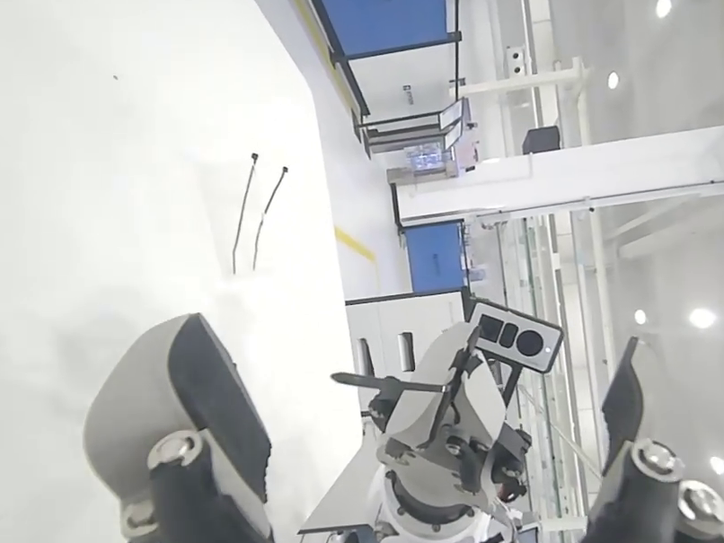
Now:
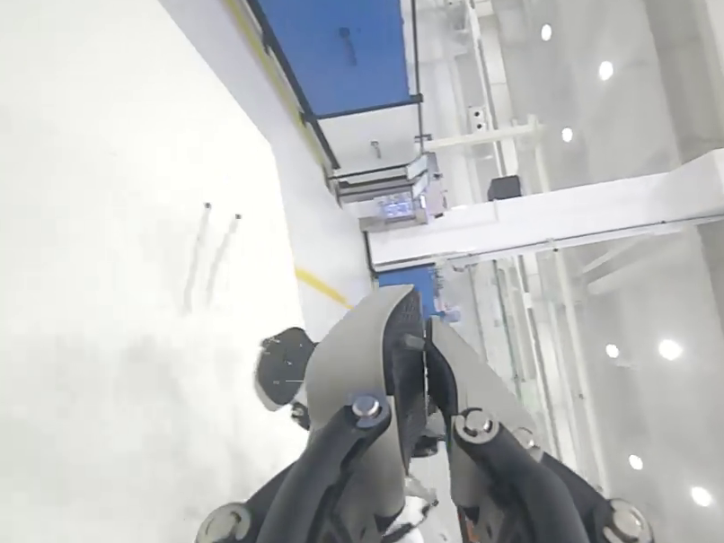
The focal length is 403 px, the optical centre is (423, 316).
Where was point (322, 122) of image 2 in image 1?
[352, 63]
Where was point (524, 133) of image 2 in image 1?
[567, 78]
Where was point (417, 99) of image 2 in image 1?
[455, 37]
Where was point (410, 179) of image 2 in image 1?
[442, 129]
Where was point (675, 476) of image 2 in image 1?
[694, 443]
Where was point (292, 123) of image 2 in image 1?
[322, 64]
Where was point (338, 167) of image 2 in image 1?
[367, 113]
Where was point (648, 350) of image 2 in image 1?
[678, 317]
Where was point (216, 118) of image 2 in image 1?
[256, 53]
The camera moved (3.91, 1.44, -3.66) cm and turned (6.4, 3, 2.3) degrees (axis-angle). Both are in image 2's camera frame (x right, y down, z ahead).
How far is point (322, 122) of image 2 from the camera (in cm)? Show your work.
Same point in image 1: (352, 63)
Lens distortion: small
With the camera's turn undone = (352, 63) rotated by (-6.4, -3, -2.3) degrees = (326, 123)
Disparity in x = 326 - 322 = 4 px, too small to triangulate
Depth ≈ 308.3 cm
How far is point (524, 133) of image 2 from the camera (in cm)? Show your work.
Same point in image 1: (567, 78)
Lens distortion: small
With the camera's turn undone = (567, 78) rotated by (-6.4, -3, -2.3) degrees = (528, 134)
Disparity in x = 528 - 524 = 4 px, too small to triangulate
Depth ≈ 504.7 cm
